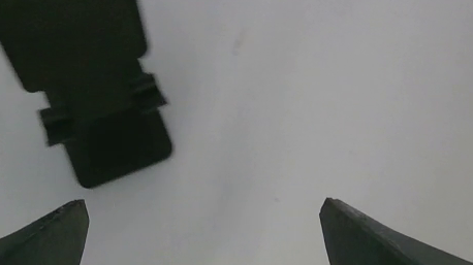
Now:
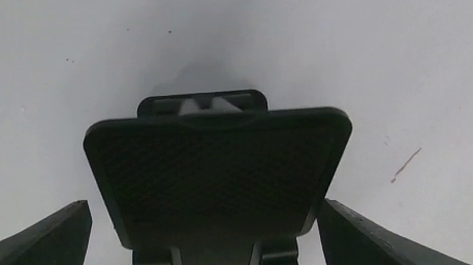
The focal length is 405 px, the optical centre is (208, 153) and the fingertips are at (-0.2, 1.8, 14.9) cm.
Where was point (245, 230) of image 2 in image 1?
[103, 56]
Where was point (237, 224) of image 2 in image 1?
[91, 47]
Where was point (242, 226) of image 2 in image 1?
[96, 49]
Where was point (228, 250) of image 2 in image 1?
[103, 85]
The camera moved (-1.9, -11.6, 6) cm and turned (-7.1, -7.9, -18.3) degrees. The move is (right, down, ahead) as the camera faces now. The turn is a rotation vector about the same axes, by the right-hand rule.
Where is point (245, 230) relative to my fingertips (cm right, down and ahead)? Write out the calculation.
In image 1: (103, 56)
Lens distortion: small
Corrected for the turn = (103, 56) rotated by (7.1, 7.9, 18.3) degrees = (201, -16)
Parallax in y = -16 - 230 = -246 px
Pixels from centre = -16 - 153 = -169 px
Depth = (focal length * move down - pixels from centre * move ahead) / parallax = (405 * (-11.6) - (-169) * 6) / (-246) = (-4698 - (-1014)) / (-246) = -3684 / (-246) = 15.0 cm
Right of the camera = (x - centre x) * depth / focal length = (245 - 208) * 15.0 / 405 = 1.4 cm
Down from the camera = (y - centre y) * depth / focal length = (230 - 153) * 15.0 / 405 = 2.9 cm
From the fingertips = (right, down, depth) - fingertips = (1.4, 2.9, 15.0) - (-0.2, 1.8, 14.9) = (1.6, 1.1, 0.1) cm
Between the fingers? yes
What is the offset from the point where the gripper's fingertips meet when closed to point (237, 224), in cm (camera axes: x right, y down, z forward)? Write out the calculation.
In image 1: (91, 47)
Lens distortion: small
Corrected for the turn = (91, 47) rotated by (7.1, 7.9, 18.3) degrees = (192, -28)
Parallax in y = -28 - 224 = -252 px
Pixels from centre = -28 - 153 = -181 px
Depth = (focal length * move down - pixels from centre * move ahead) / parallax = (405 * (-11.6) - (-181) * 6) / (-252) = (-4698 - (-1086)) / (-252) = -3612 / (-252) = 14.3 cm
Right of the camera = (x - centre x) * depth / focal length = (237 - 208) * 14.3 / 405 = 1.0 cm
Down from the camera = (y - centre y) * depth / focal length = (224 - 153) * 14.3 / 405 = 2.5 cm
From the fingertips = (right, down, depth) - fingertips = (1.0, 2.5, 14.3) - (-0.2, 1.8, 14.9) = (1.2, 0.7, -0.6) cm
Between the fingers? yes
